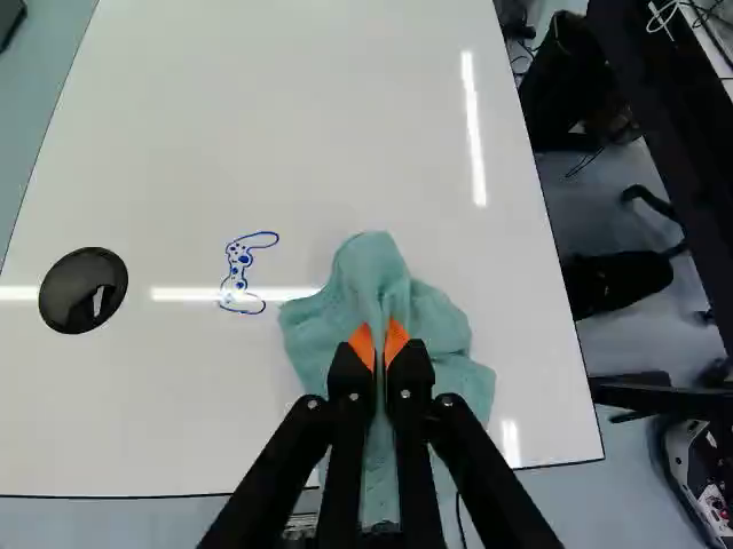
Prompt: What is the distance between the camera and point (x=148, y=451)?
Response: about 23.7 centimeters

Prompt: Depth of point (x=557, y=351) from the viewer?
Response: about 28.3 centimeters

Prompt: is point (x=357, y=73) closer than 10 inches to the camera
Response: no

